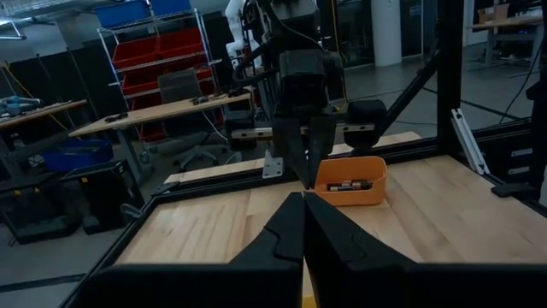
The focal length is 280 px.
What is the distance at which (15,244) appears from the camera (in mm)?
2436

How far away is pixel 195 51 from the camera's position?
340.4cm

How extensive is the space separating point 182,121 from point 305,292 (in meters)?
3.224

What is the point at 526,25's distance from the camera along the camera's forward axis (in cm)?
359.9

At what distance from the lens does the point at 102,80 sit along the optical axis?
12.078ft

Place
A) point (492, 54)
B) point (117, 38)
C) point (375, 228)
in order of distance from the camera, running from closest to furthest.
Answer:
point (375, 228)
point (117, 38)
point (492, 54)

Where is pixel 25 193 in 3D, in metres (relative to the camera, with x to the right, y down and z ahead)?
(-2.100, 0.312, 2.296)

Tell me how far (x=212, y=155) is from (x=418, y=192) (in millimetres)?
2929

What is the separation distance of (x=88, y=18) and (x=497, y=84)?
18.425ft

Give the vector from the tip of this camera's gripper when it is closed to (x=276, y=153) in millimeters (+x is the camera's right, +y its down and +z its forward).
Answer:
(-9, -23, 229)

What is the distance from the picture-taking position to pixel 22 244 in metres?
2.415

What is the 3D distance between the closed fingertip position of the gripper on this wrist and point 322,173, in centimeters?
50.0

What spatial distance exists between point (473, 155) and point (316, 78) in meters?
0.456

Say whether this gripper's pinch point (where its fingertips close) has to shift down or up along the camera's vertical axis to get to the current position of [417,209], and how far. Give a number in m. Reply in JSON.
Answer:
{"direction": "down", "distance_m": 0.074}

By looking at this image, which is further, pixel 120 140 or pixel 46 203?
pixel 120 140

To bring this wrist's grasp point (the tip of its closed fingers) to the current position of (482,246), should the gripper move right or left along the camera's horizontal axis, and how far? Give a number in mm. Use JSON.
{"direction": "right", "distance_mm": 280}

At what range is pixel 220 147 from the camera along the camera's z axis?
3.502 meters

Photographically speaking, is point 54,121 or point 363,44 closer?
point 54,121

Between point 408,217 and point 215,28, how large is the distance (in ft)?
11.588

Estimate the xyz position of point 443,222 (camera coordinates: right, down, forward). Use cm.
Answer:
(27.1, 10.5, 44.3)

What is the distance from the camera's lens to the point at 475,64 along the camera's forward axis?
4.919 metres

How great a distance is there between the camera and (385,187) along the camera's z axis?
0.570 m

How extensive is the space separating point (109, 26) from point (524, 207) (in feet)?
13.449

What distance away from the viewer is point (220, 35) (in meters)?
3.434

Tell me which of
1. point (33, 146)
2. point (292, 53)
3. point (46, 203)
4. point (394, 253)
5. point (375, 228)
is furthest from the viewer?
point (33, 146)

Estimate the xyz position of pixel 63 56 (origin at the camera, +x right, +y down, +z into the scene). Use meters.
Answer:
(-2.858, -1.356, 3.691)

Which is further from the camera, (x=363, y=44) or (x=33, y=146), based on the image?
(x=363, y=44)
